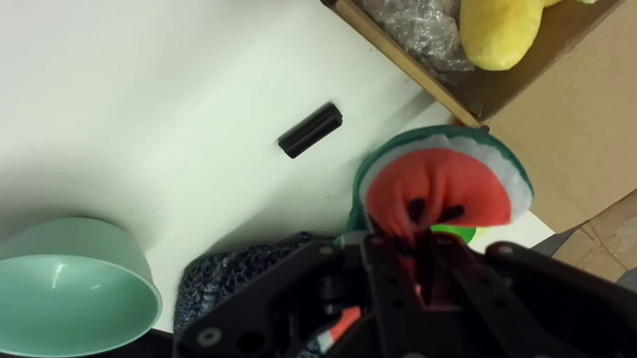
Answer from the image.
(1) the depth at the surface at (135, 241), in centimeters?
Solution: Approx. 39.4 cm.
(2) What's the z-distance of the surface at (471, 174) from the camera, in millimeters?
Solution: Approx. 138 mm.
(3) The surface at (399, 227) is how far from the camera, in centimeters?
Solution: Approx. 13.8 cm.
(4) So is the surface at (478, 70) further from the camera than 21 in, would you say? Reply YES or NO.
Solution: NO.
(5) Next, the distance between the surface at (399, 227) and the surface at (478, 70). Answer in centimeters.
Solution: Approx. 21.4 cm.
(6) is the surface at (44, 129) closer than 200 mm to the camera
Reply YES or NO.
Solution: NO.
